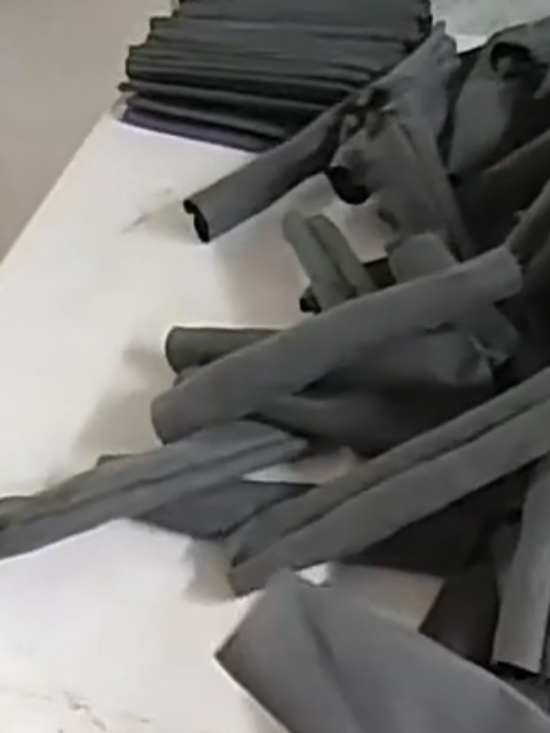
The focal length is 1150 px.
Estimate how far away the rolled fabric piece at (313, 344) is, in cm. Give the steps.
Edge pixels: (152, 421), (515, 258)
Real size ≈ 19.1 cm
Size in pixels = √((515 − 152)² + (421 − 258)²) = 398 px
Depth = focal length × real size / size in pixels = 1150 × 19.1 / 398 = 55.2 cm
